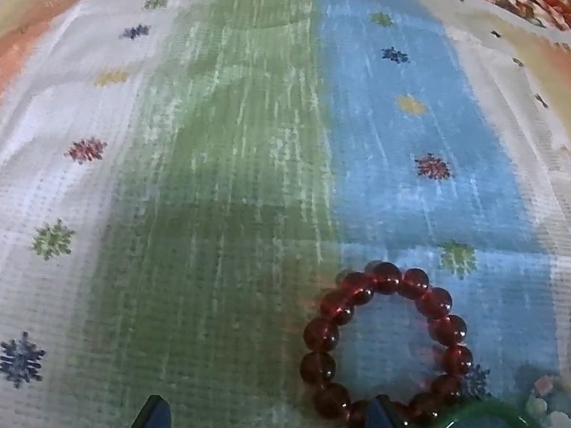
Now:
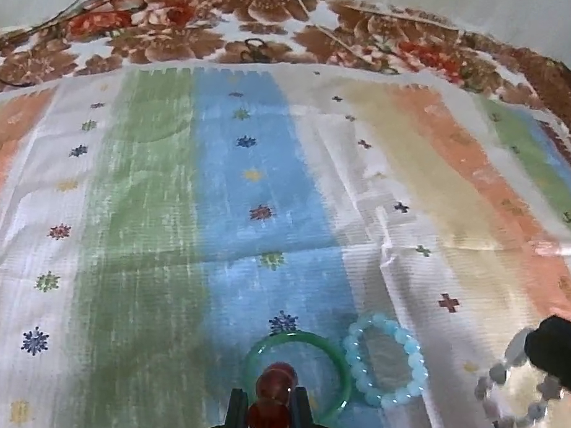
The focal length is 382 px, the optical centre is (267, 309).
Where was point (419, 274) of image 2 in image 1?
out of view
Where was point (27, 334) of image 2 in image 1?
[8, 345]
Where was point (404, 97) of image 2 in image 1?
[557, 56]
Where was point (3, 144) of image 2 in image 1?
[30, 26]
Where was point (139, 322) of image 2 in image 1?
[218, 348]
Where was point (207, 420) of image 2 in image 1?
out of view
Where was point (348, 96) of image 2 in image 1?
[504, 34]
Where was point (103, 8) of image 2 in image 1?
out of view
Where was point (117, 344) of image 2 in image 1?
[172, 390]
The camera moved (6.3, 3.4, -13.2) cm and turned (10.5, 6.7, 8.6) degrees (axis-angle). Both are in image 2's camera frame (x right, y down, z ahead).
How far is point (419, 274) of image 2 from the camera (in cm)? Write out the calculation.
Match in image 1: out of view, so can't triangulate
Estimated depth ≈ 31.0 cm
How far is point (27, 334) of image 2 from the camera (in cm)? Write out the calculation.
Match in image 1: (8, 345)
Lens distortion: too large to triangulate
Estimated depth ≈ 24.5 cm
